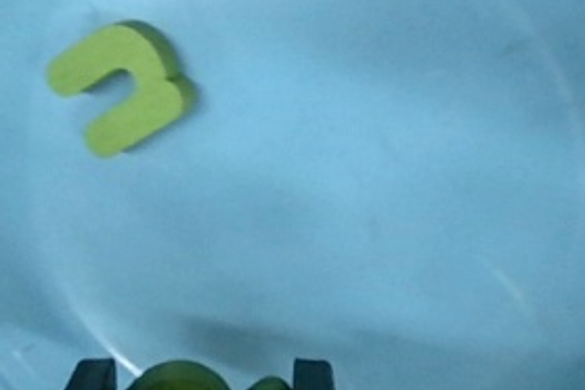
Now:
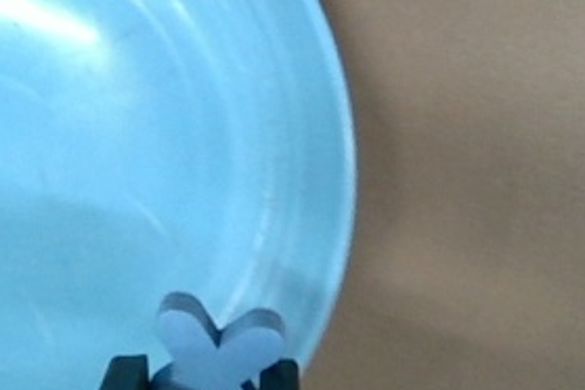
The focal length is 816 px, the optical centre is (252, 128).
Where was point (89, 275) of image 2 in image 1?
[413, 349]
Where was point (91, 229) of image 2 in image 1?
[422, 295]
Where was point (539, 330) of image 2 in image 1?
out of view
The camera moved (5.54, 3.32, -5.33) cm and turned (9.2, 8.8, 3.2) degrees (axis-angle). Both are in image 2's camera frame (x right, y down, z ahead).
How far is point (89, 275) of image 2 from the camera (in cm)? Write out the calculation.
Match in image 1: (413, 349)
Lens distortion: small
Corrected for the turn = (413, 349) rotated by (-9.2, -8.8, -3.2) degrees = (307, 485)
Disparity in x = 307 - 89 = 218 px
Pixels from centre = 307 - 252 = 55 px
Depth = (focal length * move right - pixels from centre * move ahead) / disparity = (816 * 5.54 - 55 * (-5.33)) / 218 = (4520.64 - (-293.15)) / 218 = 4813.79 / 218 = 22.1 cm
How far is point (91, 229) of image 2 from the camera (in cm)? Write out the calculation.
Match in image 1: (422, 295)
Lens distortion: small
Corrected for the turn = (422, 295) rotated by (-9.2, -8.8, -3.2) degrees = (312, 426)
Disparity in x = 312 - 91 = 221 px
Pixels from centre = 312 - 252 = 60 px
Depth = (focal length * move right - pixels from centre * move ahead) / disparity = (816 * 5.54 - 60 * (-5.33)) / 221 = (4520.64 - (-319.8)) / 221 = 4840.44 / 221 = 21.9 cm
